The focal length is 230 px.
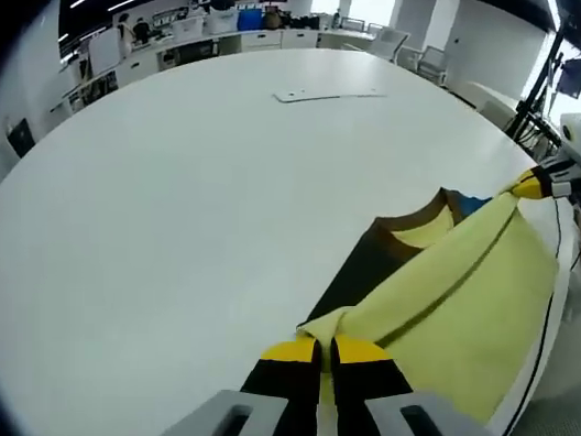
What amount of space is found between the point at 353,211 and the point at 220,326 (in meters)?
0.161

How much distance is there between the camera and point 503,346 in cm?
10.8

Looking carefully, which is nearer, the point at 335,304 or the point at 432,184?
the point at 335,304

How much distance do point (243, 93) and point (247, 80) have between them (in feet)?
0.311

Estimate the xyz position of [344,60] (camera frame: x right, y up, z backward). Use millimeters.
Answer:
(182, 614, -729)

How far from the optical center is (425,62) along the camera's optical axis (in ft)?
8.090

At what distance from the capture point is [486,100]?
1.354m

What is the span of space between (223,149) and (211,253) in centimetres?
15.8

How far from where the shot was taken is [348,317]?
0.121 meters

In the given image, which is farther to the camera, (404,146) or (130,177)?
(404,146)

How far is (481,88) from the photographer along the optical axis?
134.7cm

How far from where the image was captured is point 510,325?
0.118 meters

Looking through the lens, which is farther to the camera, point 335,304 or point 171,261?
point 171,261

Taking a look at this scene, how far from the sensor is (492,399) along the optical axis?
0.270ft

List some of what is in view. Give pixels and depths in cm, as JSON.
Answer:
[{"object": "brown collar", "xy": [418, 216], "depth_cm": 22.3}, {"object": "large white round table", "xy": [182, 192], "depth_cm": 24.0}, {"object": "yellow garment", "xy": [457, 296], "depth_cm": 14.4}, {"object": "thin flat white strip", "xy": [328, 95], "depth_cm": 43.3}]

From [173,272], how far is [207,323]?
0.183 feet

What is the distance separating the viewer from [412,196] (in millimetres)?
246

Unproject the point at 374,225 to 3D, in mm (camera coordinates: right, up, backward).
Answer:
(79, -6, -208)
